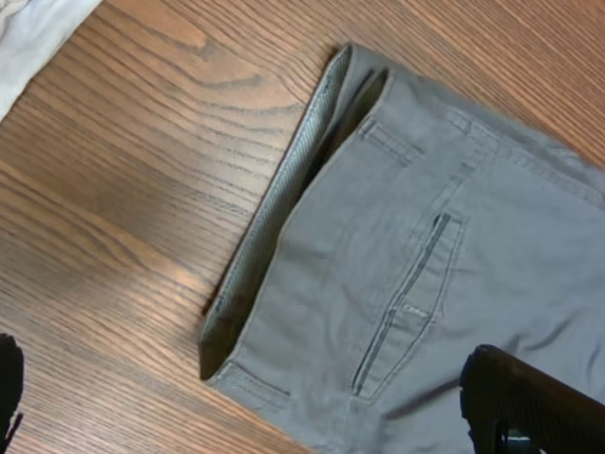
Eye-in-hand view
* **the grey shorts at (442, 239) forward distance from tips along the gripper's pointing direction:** 20.6 centimeters
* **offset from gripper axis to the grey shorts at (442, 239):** right 13.6 centimeters and down 9.6 centimeters
